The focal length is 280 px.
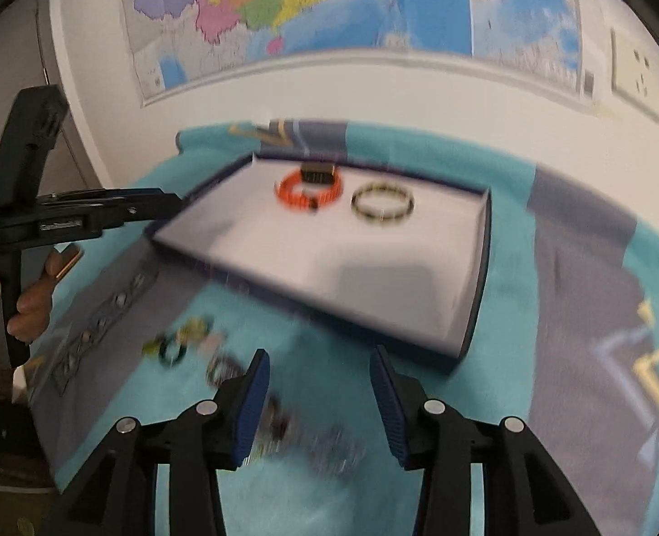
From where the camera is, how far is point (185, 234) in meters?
0.270

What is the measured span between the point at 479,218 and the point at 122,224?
29.6 cm

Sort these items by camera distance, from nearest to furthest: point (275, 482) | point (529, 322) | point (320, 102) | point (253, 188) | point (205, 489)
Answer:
point (205, 489) → point (275, 482) → point (529, 322) → point (253, 188) → point (320, 102)

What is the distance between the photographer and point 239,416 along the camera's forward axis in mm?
71

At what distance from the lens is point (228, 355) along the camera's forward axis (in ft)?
0.554

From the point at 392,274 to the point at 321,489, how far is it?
15.2 cm

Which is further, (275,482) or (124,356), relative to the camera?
(124,356)

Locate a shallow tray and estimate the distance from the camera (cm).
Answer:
[481, 268], 17.0 cm

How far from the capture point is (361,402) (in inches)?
5.52

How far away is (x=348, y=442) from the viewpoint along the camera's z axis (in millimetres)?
125

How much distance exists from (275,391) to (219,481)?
65 mm

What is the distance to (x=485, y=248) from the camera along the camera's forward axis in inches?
7.22

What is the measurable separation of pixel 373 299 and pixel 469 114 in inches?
10.33

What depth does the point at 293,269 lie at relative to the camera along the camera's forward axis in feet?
0.716

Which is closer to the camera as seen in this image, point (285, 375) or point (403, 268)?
point (285, 375)

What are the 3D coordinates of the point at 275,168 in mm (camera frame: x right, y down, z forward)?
(-68, -130, 340)

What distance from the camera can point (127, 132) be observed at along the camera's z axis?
68.1 centimetres

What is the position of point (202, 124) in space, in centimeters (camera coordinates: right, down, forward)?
(-27.2, -31.9, 50.5)

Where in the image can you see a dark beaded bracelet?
(225, 367)
